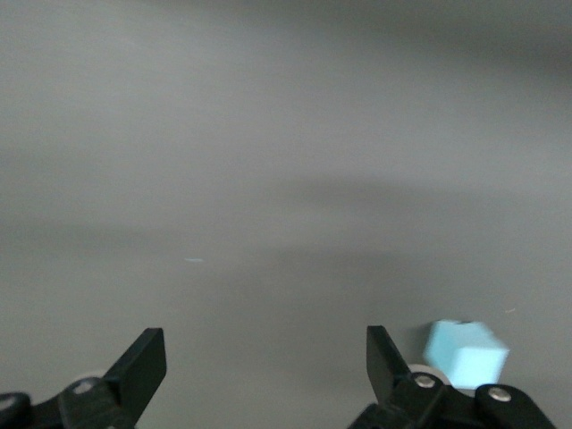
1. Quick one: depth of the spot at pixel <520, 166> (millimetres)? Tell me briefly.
About 410 mm.
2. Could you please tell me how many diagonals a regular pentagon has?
Five diagonals
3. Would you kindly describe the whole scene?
A plain grey surface with soft shadows and a few tiny specks fills most of the view. Two black gripper fingers with metal screws reach in from the bottom edge, and a light blue block lies near the right-hand one.
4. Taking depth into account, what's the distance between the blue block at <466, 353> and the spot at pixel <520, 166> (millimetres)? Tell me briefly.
My estimate is 235 mm.
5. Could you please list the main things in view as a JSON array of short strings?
["light blue block", "black gripper fingers", "grey surface"]
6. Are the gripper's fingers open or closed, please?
The gripper's fingers are open, with a wide gap between them.
